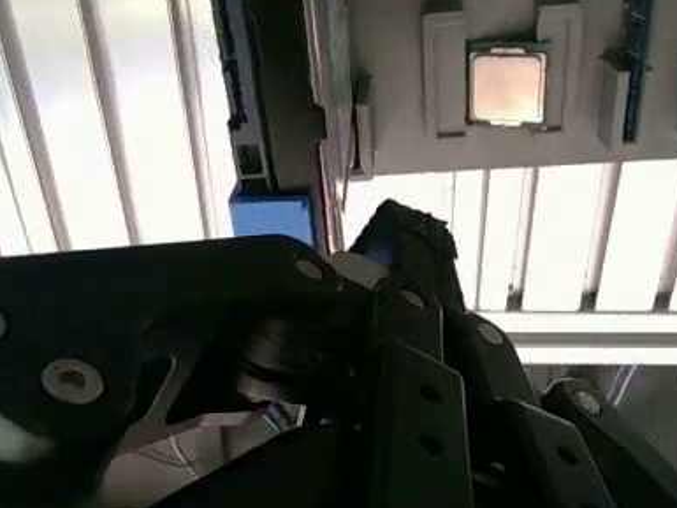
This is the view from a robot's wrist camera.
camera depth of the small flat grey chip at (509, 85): 300 mm
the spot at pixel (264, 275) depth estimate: 106 mm
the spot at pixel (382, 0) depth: 294 mm
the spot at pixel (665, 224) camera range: 348 mm
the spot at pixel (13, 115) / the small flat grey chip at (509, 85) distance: 232 mm
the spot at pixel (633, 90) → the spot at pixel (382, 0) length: 110 mm
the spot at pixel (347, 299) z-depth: 115 mm
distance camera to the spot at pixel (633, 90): 286 mm
